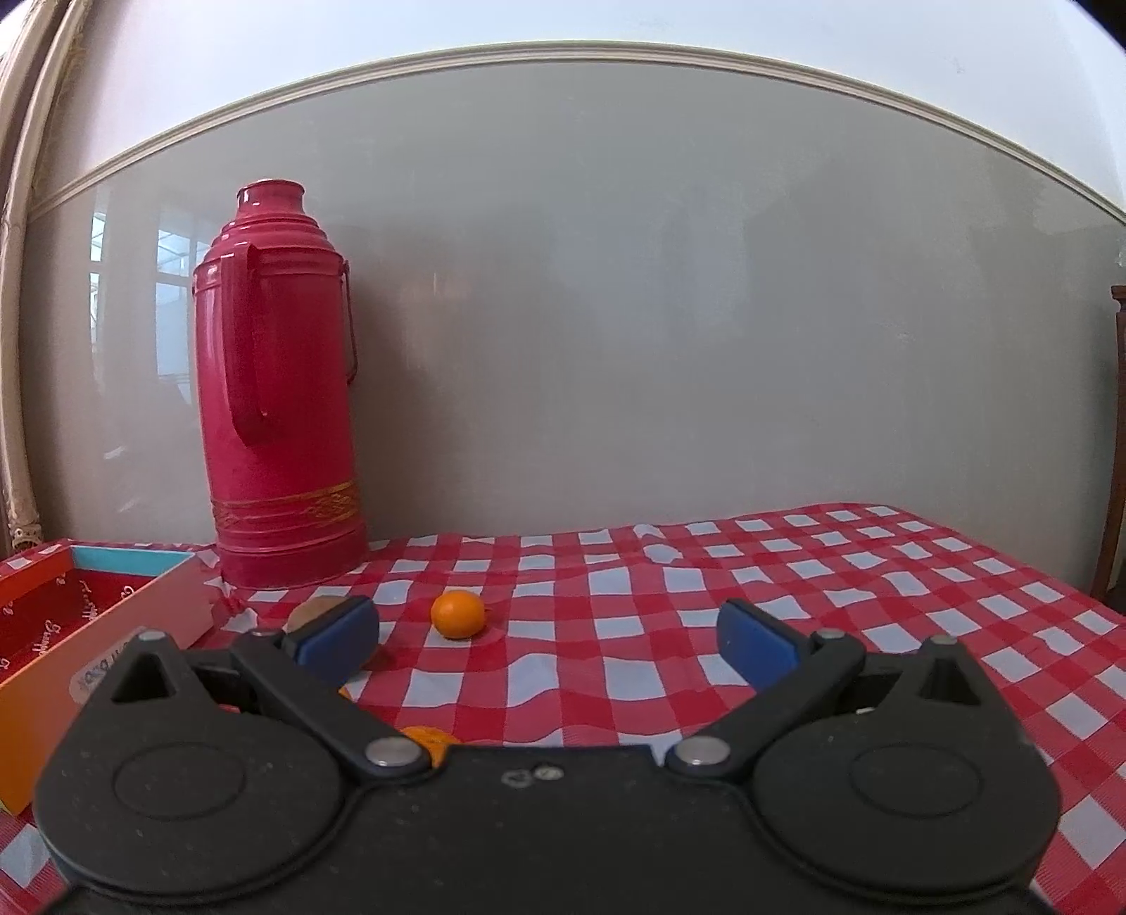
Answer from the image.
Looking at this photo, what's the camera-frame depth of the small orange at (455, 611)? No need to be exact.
32 centimetres

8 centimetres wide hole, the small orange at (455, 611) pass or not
yes

